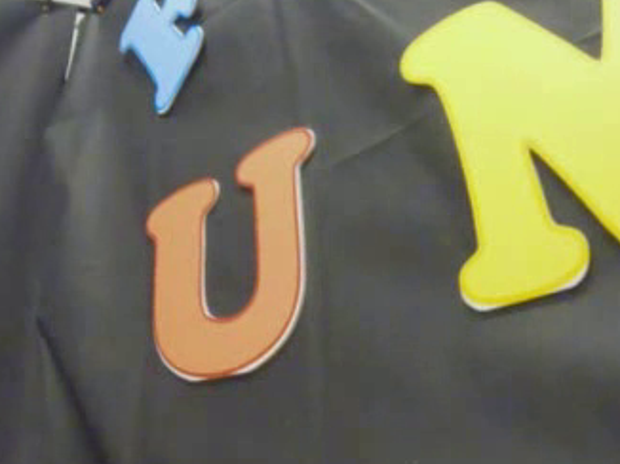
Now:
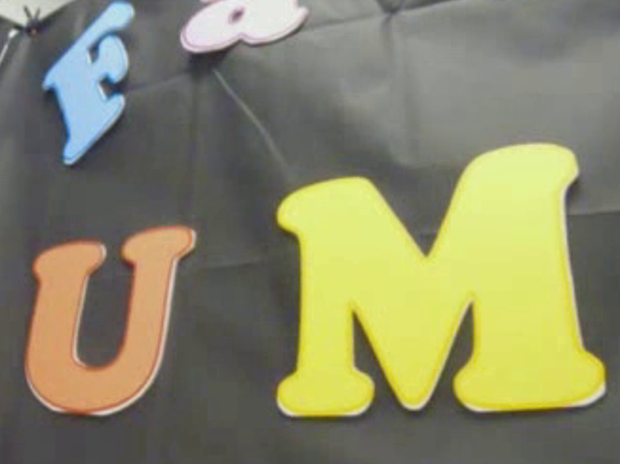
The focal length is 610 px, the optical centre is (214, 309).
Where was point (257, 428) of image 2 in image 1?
[440, 340]
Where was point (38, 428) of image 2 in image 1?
[177, 407]
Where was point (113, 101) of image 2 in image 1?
[191, 35]
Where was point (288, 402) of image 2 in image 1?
[476, 292]
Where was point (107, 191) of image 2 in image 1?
[207, 125]
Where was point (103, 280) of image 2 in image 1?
[222, 216]
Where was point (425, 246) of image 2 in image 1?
[591, 48]
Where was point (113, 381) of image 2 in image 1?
[252, 327]
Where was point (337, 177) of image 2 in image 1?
[458, 10]
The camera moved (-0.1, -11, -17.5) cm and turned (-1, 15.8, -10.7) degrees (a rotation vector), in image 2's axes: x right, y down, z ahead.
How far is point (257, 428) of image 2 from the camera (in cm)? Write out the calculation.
Same point in image 1: (440, 340)
Lens distortion: too large to triangulate
Estimated depth ≈ 66.5 cm
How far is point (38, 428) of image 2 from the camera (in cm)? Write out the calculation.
Same point in image 1: (177, 407)
Lens distortion: too large to triangulate
Estimated depth ≈ 86.8 cm
